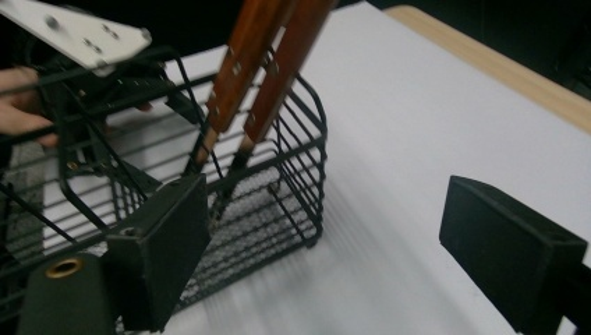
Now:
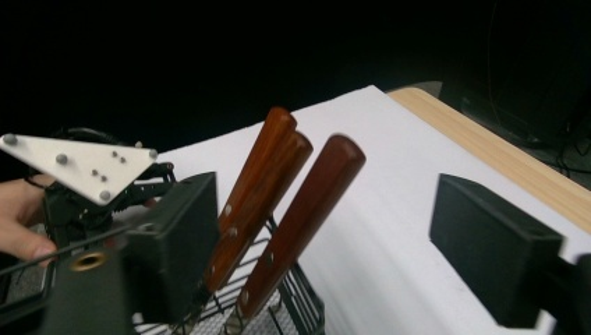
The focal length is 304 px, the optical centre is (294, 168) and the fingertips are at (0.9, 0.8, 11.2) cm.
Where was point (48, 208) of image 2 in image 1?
[43, 91]
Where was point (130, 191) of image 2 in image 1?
[124, 83]
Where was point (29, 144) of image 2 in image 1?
[15, 3]
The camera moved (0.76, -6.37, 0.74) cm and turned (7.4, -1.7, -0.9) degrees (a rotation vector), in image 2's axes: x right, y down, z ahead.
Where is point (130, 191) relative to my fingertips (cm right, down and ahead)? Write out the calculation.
In image 1: (124, 83)
Lens distortion: small
With the camera's turn undone = (124, 83) rotated by (-7.4, 1.7, 0.9) degrees = (141, 123)
Parallax in y = 123 - 191 = -68 px
Pixels from centre = 123 - 168 = -45 px
Depth = (focal length * move down - pixels from centre * move ahead) / parallax = (304 * (-6.37) - (-45) * 0.74) / (-68) = (-1936.48 - (-33.3)) / (-68) = -1903.18 / (-68) = 28.0 cm
Right of the camera: about -15.2 cm
Down from the camera: about 2.2 cm
From the fingertips = (right, down, depth) - fingertips = (-15.2, 2.2, 28.0) - (0.9, 0.8, 11.2) = (-16.1, 1.4, 16.8) cm
Between the fingers? no
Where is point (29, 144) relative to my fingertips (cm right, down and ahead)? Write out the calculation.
In image 1: (15, 3)
Lens distortion: small
With the camera's turn undone = (15, 3) rotated by (-7.4, 1.7, 0.9) degrees = (49, 50)
Parallax in y = 50 - 144 = -94 px
Pixels from centre = 50 - 168 = -118 px
Depth = (focal length * move down - pixels from centre * move ahead) / parallax = (304 * (-6.37) - (-118) * 0.74) / (-94) = (-1936.48 - (-87.32)) / (-94) = -1849.16 / (-94) = 19.7 cm
Right of the camera = (x - centre x) * depth / focal length = (29 - 294) * 19.7 / 304 = -17.2 cm
Down from the camera = (y - centre y) * depth / focal length = (144 - 168) * 19.7 / 304 = -1.6 cm
From the fingertips = (right, down, depth) - fingertips = (-17.2, -1.6, 19.7) - (0.9, 0.8, 11.2) = (-18.1, -2.4, 8.5) cm
Between the fingers? no
